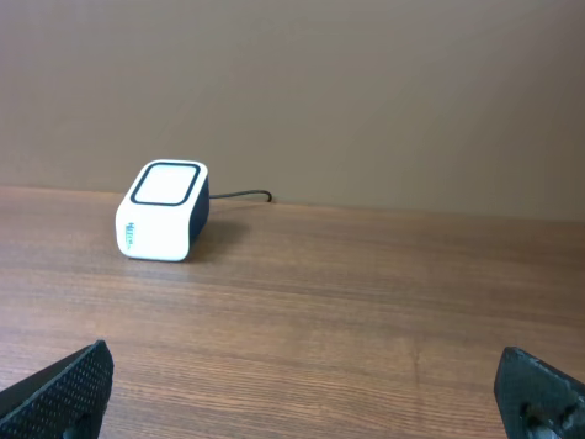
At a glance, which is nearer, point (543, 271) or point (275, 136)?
point (543, 271)

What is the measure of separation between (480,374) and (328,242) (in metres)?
0.250

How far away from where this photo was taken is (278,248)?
1.678 feet

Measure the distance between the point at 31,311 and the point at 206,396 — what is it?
8.51 inches

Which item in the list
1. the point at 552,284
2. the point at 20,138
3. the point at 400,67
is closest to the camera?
the point at 552,284

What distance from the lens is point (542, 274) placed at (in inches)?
18.23

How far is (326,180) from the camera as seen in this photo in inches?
24.31

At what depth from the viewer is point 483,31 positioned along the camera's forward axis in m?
0.498

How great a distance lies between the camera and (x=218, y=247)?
51.4 centimetres

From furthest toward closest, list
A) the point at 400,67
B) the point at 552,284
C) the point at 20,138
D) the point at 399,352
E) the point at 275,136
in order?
the point at 20,138, the point at 275,136, the point at 400,67, the point at 552,284, the point at 399,352

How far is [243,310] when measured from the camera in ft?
1.317

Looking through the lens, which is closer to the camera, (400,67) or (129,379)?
(129,379)

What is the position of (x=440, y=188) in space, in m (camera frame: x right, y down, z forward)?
(0.224, -0.048, 0.598)

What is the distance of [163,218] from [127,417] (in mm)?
225

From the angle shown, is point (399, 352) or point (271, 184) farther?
point (271, 184)

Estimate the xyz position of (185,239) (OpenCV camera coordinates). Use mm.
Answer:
(-124, 24, 468)

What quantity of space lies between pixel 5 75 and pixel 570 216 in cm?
88.3

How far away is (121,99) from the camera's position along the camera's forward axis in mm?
605

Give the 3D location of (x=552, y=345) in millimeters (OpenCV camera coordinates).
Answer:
(238, 116, 357)

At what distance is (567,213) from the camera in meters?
0.588

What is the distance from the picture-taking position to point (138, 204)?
475 mm

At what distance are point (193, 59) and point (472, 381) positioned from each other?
1.699 ft

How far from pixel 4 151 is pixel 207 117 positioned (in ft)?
1.183
